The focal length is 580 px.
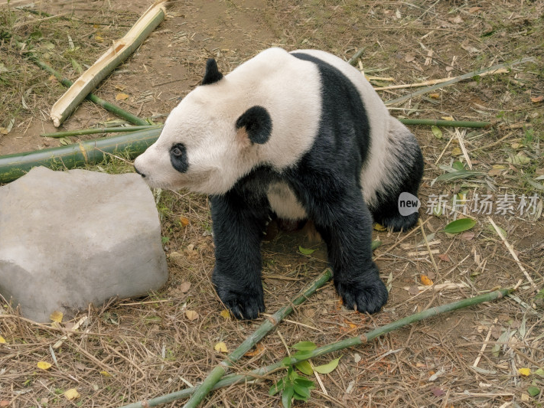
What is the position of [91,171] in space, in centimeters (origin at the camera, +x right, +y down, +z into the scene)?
(-150, -27, 481)

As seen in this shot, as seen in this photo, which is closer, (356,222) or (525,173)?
(356,222)

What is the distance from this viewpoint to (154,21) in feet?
22.5

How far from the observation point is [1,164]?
191 inches

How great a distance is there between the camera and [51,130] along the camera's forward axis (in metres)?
5.56

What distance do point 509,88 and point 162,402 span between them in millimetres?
4605

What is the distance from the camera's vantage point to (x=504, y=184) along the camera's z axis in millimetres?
5072

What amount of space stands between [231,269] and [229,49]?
3325mm

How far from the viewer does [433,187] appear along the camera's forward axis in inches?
203

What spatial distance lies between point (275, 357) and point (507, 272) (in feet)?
6.29

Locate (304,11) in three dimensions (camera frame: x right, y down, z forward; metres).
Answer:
(0.40, -2.35, 7.11)

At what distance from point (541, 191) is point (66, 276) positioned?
3.85 meters

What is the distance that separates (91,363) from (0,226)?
1.23m

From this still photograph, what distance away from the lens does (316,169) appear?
3599 mm

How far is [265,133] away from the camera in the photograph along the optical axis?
3379 mm

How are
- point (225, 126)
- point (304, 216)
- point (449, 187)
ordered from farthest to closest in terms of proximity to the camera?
point (449, 187)
point (304, 216)
point (225, 126)

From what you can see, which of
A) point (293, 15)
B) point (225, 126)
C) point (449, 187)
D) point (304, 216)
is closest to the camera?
point (225, 126)

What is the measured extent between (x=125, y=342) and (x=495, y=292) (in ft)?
8.50

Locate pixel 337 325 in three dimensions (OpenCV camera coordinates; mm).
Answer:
(455, 841, 4032)

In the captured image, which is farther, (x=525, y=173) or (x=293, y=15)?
(x=293, y=15)

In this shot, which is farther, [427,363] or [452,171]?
[452,171]

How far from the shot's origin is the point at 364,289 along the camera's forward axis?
4102mm

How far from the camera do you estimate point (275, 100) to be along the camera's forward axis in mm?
3534
